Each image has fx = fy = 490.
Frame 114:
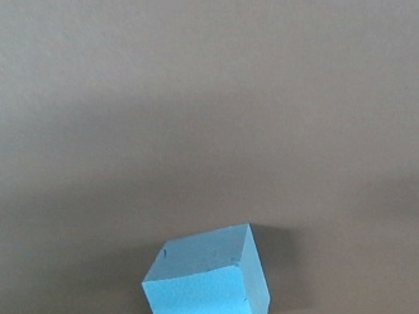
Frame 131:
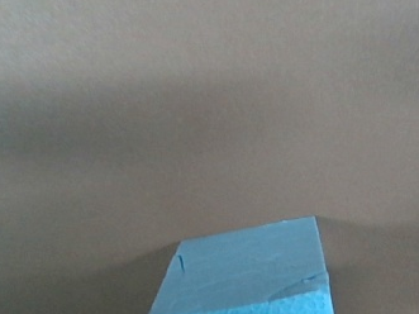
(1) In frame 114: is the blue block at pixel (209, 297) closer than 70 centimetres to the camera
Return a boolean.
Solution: True
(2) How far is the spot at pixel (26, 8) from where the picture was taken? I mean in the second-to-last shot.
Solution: Along the camera's viewing axis, the spot at pixel (26, 8) is 31.6 centimetres out.
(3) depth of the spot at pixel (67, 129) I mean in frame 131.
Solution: The camera sees the spot at pixel (67, 129) at a depth of 20.6 centimetres.
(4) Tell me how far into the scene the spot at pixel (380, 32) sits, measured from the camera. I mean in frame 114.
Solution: The distance from the camera to the spot at pixel (380, 32) is 28.1 centimetres.
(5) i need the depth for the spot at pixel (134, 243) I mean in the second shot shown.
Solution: The spot at pixel (134, 243) sits 21.6 centimetres from the camera.
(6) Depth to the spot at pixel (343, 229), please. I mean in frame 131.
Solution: The spot at pixel (343, 229) has a depth from the camera of 20.0 centimetres.
